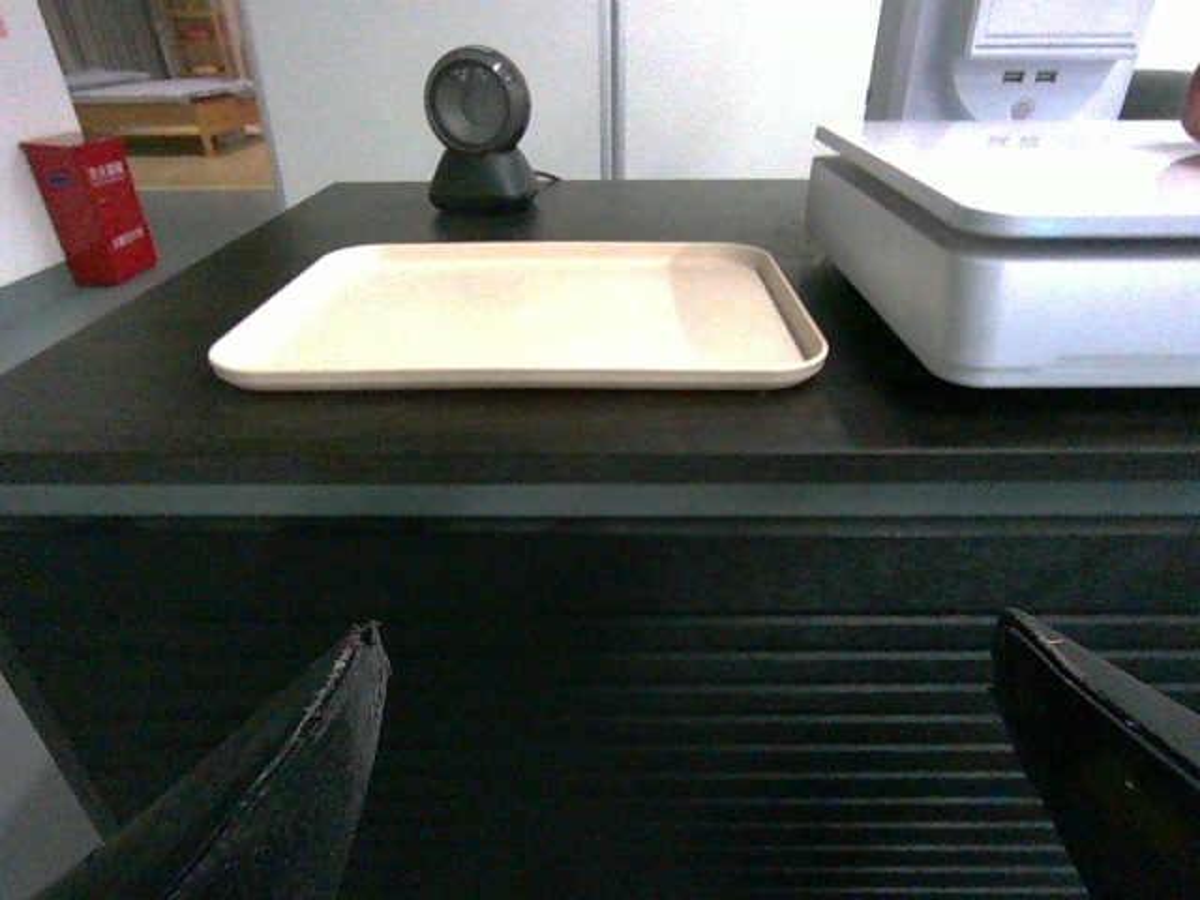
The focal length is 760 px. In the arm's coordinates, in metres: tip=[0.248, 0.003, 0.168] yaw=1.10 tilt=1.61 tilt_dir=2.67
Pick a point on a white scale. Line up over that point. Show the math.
White scale: pixel (1013, 263)
Going straight down, the gripper lands: below the picture
Gap right in the picture ≈ 0.148 m
Gap up in the picture ≈ 0.221 m
Picture right, in the arm's axes = (cos(yaw), sin(yaw)) = (cos(1.10), sin(1.10)) = (0.454, 0.891)
Picture up, in the arm's axes = (-sin(yaw), cos(yaw)) = (-0.891, 0.454)
Move = gap right · picture right + gap up · picture up = 0.148 · (0.454, 0.891) + 0.221 · (-0.891, 0.454) = (-0.130, 0.232) m
New position = tip + move = (0.248, 0.003) + (-0.130, 0.232) = (0.118, 0.235) m
Distance to move = √((-0.130)² + 0.232²) = 0.266 m
Lined up before the move (within 0.02 m)? 0.266 ≥ 0.02, so no
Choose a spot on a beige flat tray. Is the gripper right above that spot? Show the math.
Beige flat tray: pixel (527, 315)
Going straight down, the gripper lands: below the picture
Gap right in the picture ≈ -0.061 m
Gap up in the picture ≈ 0.364 m
Picture right, in the arm's axes = (cos(yaw), sin(yaw)) = (cos(1.10), sin(1.10)) = (0.454, 0.891)
Picture up, in the arm's axes = (-sin(yaw), cos(yaw)) = (-0.891, 0.454)
Move = gap right · picture right + gap up · picture up = -0.061 · (0.454, 0.891) + 0.364 · (-0.891, 0.454) = (-0.352, 0.111) m
New position = tip + move = (0.248, 0.003) + (-0.352, 0.111) = (-0.104, 0.114) m
Distance to move = √((-0.352)² + 0.111²) = 0.369 m
Lined up (within 0.02 m)? 0.369 ≥ 0.02, so no
